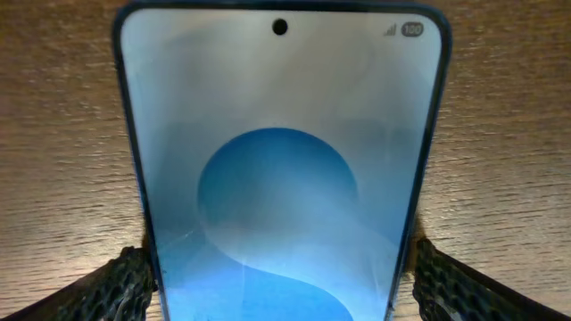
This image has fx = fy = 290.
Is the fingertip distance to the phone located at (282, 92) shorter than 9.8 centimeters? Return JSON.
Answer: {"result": true}
